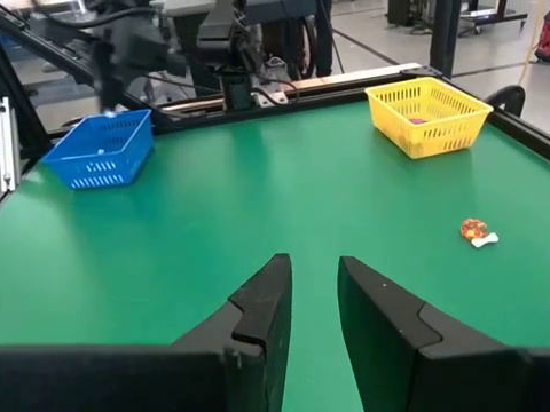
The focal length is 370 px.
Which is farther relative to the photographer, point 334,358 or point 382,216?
point 382,216

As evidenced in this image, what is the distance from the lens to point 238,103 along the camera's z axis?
2.191 ft

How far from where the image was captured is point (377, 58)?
11.111 ft

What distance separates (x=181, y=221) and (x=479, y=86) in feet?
9.866

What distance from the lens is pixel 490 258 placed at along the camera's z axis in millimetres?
331

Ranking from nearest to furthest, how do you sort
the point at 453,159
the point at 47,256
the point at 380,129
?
1. the point at 47,256
2. the point at 453,159
3. the point at 380,129

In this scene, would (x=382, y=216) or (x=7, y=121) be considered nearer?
(x=382, y=216)

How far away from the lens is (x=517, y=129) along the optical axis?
0.501 m

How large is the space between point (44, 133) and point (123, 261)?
0.388 meters

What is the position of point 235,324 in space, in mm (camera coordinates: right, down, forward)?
(-7, 21, 65)

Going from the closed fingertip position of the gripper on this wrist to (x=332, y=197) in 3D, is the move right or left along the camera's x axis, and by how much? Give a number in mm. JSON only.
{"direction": "right", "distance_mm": 56}

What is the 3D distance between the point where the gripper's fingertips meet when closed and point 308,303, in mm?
215

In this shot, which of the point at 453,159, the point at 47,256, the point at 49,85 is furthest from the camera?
the point at 49,85

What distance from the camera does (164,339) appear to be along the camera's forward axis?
0.299m

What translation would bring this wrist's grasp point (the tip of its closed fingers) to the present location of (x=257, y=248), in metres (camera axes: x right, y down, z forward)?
(-0.031, 0.025, 0.272)

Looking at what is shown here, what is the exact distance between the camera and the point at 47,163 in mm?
480

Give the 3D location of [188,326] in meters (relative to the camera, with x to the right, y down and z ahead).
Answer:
(-0.072, 0.100, 0.308)

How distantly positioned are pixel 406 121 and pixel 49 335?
44.6 cm

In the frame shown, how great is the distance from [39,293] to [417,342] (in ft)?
1.318

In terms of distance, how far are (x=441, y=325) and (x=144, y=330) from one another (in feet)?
0.961

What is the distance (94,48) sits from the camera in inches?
17.56

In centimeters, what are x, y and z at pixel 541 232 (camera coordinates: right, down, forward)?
(25.6, 2.6, 34.9)

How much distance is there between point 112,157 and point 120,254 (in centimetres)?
15.2

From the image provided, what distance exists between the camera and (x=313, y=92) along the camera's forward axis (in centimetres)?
70.8

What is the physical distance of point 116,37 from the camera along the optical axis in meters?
0.446

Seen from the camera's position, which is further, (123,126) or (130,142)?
(123,126)

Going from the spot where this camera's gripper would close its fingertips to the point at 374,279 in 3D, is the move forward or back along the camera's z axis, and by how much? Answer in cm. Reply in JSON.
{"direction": "back", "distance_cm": 2.2}
